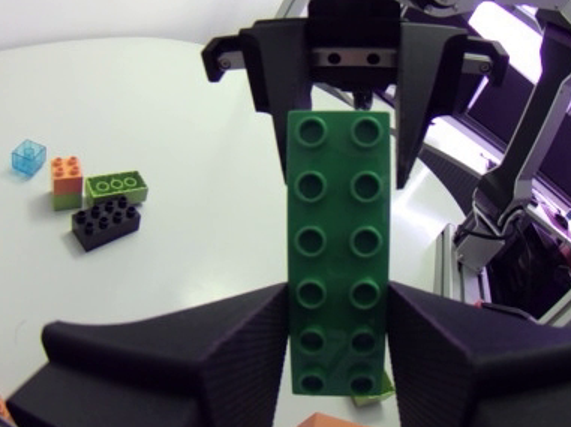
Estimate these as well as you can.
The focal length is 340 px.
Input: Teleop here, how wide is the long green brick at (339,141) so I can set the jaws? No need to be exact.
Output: approx. 3 centimeters
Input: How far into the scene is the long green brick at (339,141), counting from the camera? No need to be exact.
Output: approx. 10 centimeters
